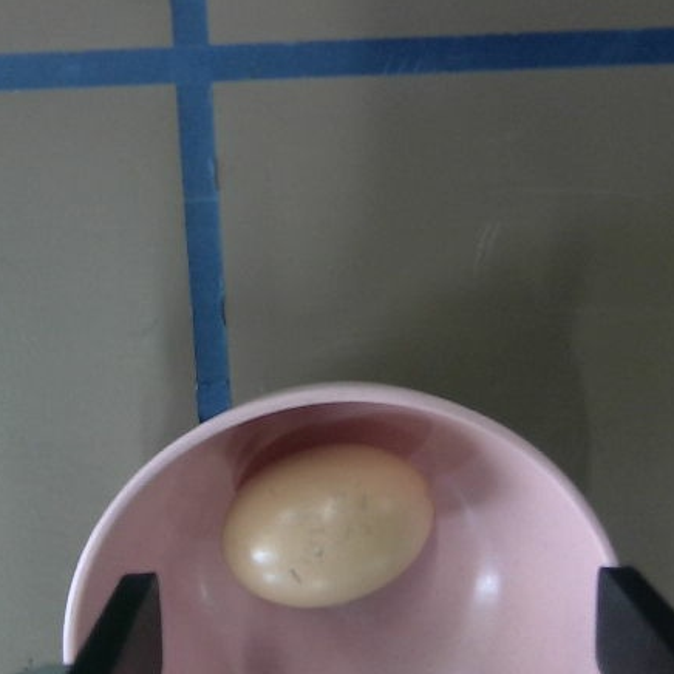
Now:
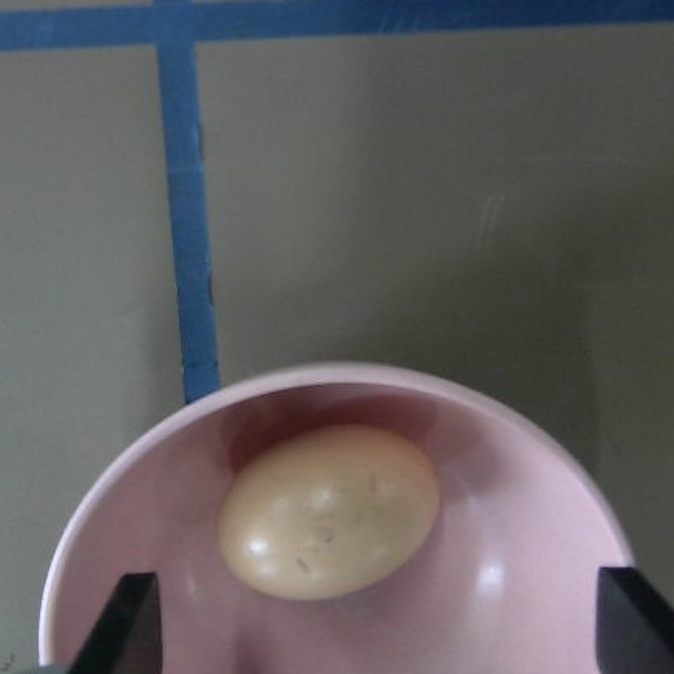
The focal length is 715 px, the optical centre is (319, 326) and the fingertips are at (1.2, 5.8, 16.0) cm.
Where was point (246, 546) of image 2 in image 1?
[250, 556]
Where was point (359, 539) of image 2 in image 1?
[353, 551]
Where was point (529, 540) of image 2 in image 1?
[524, 550]
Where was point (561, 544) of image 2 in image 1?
[555, 555]
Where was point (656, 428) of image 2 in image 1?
[644, 445]
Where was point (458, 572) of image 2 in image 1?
[455, 581]
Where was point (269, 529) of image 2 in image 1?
[272, 540]
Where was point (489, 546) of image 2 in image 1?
[486, 556]
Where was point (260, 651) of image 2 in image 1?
[268, 656]
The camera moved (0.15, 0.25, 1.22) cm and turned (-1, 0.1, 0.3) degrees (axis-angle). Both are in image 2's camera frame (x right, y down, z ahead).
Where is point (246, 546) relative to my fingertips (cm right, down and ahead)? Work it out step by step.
Match in image 1: (250, 556)
Lens distortion: small
Without the rotation = (250, 556) rotated by (1, -0.1, -0.3) degrees = (250, 543)
Parallax in x = 250 - 246 = 4 px, too small to triangulate
Depth by eye ≈ 18.4 cm
Right of the camera = (x - centre x) * depth / focal length = (246 - 319) * 18.4 / 715 = -1.9 cm
Down from the camera = (y - centre y) * depth / focal length = (546 - 326) * 18.4 / 715 = 5.7 cm
From the fingertips = (right, down, depth) - fingertips = (-1.9, 5.7, 18.4) - (1.2, 5.8, 16.0) = (-3.1, -0.1, 2.4) cm
Is that point where the fingertips would close? no
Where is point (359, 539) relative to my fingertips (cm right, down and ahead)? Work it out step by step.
Match in image 1: (353, 551)
Lens distortion: small
Without the rotation = (353, 551) rotated by (1, -0.1, -0.3) degrees = (353, 537)
Parallax in x = 353 - 359 = -6 px, too small to triangulate
Depth by eye ≈ 18.1 cm
Right of the camera = (x - centre x) * depth / focal length = (359 - 319) * 18.1 / 715 = 1.0 cm
Down from the camera = (y - centre y) * depth / focal length = (539 - 326) * 18.1 / 715 = 5.4 cm
From the fingertips = (right, down, depth) - fingertips = (1.0, 5.4, 18.1) - (1.2, 5.8, 16.0) = (-0.2, -0.4, 2.1) cm
Is that point where the fingertips would close? no
